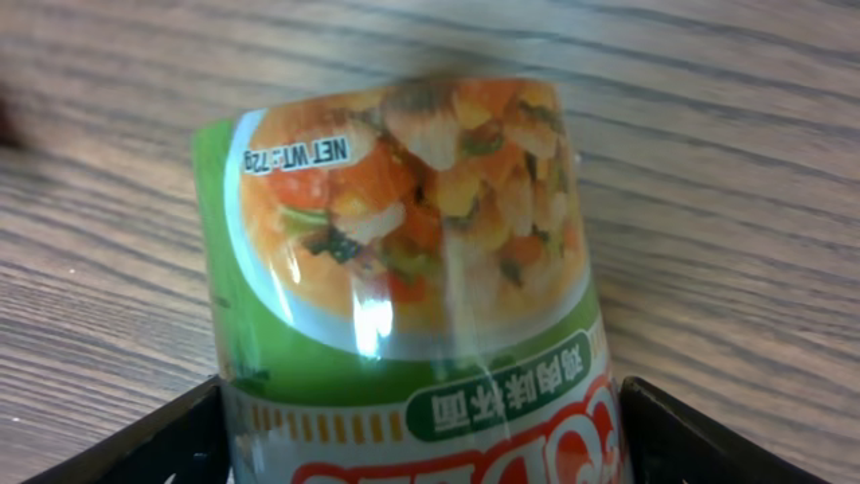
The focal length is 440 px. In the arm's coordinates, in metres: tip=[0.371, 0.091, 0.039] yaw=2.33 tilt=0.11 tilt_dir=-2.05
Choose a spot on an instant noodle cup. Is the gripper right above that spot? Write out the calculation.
Instant noodle cup: pixel (413, 356)
Spot straight below the gripper: (431, 303)
Error right in the image ≈ -0.001 m
Error up in the image ≈ 0.026 m (as if seen from straight overhead; perspective puts the point's pixel below the landing spot)
Image right, in the arm's axes = (cos(yaw), sin(yaw)) = (cos(2.33), sin(2.33)) = (-0.688, 0.725)
Image up, in the arm's axes = (-sin(yaw), cos(yaw)) = (-0.725, -0.688)
Move = error right * image right + error up * image up = -0.001 * (-0.688, 0.725) + 0.026 * (-0.725, -0.688) = (-0.018, -0.019) m
Goal = tip + move = (0.371, 0.091) + (-0.018, -0.019) = (0.353, 0.072) m
Distance to move = sqrt((-0.018)^2 + (-0.019)^2) = 0.026 m
Lined up (within 0.02 m)? 0.026 >= 0.02, so no
